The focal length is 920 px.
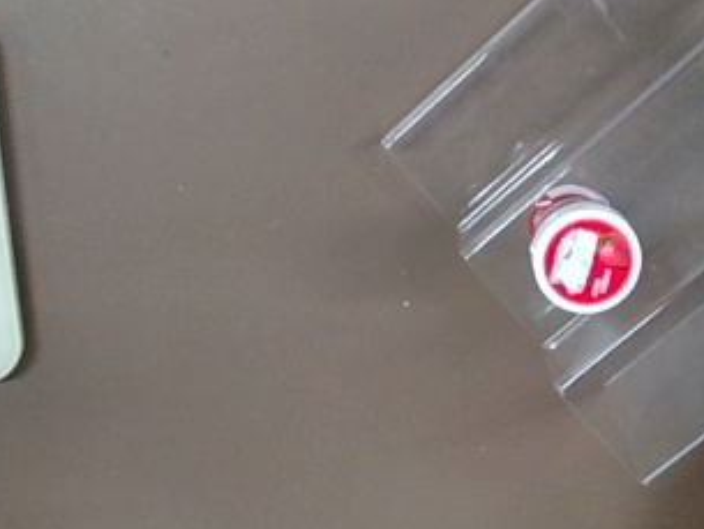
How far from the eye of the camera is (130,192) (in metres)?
0.624

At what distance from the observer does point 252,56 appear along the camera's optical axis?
588mm

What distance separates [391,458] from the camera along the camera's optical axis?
64.8 cm

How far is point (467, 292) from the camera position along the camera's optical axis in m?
0.609

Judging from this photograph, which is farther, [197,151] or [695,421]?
[197,151]

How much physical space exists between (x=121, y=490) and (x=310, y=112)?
0.308 metres

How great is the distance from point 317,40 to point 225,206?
0.410ft

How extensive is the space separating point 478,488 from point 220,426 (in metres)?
0.187

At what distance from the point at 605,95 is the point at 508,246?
0.113 m

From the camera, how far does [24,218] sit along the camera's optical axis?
0.640 metres

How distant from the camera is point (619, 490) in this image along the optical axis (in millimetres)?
630

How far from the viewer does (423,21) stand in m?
0.566

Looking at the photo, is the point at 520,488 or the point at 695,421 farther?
the point at 520,488

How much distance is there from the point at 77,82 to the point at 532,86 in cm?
28.9

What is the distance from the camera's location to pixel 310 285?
0.621 metres

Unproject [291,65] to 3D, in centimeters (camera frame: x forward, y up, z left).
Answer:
(58.6, 12.6, 3.7)

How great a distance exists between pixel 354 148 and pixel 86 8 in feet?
0.613

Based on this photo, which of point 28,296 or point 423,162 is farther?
point 28,296

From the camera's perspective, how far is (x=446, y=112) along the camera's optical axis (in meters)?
0.576

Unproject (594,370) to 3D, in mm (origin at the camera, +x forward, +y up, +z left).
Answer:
(589, -70, -159)

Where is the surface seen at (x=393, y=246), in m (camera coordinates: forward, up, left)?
(0.607, 0.012, -0.028)
